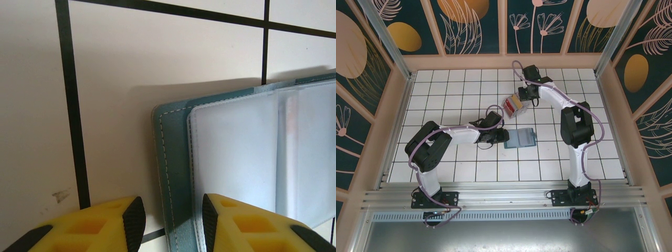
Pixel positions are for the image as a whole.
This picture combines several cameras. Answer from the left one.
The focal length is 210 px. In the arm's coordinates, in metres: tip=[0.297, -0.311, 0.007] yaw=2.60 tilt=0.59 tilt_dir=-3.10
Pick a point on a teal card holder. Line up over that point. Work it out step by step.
Teal card holder: at (176, 157)
Where the gripper would land: (170, 202)
Error right in the image: about 0.002 m
Error up in the image: about 0.021 m
Image right, in the arm's axes = (cos(yaw), sin(yaw)) = (cos(2.60), sin(2.60)) = (-0.857, 0.516)
Image up, in the arm's axes = (-sin(yaw), cos(yaw)) = (-0.516, -0.857)
Move = error right * image right + error up * image up = 0.002 * (-0.857, 0.516) + 0.021 * (-0.516, -0.857) = (-0.013, -0.017) m
New position = tip + move = (0.297, -0.311) + (-0.013, -0.017) = (0.284, -0.328) m
Distance to move = sqrt((-0.013)^2 + (-0.017)^2) = 0.021 m
Lined up before the move (within 0.02 m)? 0.021 >= 0.02, so no
